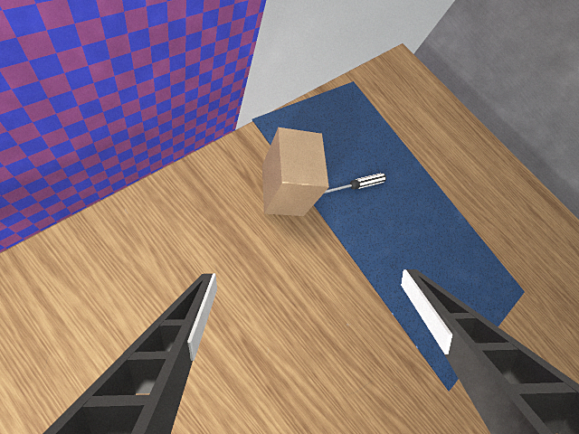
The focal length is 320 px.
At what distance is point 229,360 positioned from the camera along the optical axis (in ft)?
0.990

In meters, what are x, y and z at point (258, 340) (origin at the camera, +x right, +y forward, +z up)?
(-0.031, 0.317, -0.124)

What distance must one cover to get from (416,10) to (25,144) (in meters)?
2.577

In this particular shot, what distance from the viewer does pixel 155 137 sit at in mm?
925

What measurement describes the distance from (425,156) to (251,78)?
126.5cm

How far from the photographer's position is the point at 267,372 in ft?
1.010

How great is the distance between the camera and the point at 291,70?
164.9cm

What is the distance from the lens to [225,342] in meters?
0.307

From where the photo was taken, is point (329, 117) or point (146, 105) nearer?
point (329, 117)

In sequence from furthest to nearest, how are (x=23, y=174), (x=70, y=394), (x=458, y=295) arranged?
(x=23, y=174)
(x=458, y=295)
(x=70, y=394)

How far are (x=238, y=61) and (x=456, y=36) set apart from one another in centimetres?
56.2

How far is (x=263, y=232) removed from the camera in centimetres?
36.4

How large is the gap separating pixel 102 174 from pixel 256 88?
35.13 inches

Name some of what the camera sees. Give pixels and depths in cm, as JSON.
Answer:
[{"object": "screwdriver", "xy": [363, 183], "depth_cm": 41.9}, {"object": "box", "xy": [294, 173], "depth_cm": 31.2}]

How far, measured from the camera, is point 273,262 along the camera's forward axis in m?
0.353

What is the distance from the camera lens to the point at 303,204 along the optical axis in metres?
0.354

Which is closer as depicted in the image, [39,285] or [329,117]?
[39,285]

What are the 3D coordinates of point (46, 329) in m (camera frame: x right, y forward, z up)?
(-0.207, 0.269, -0.096)
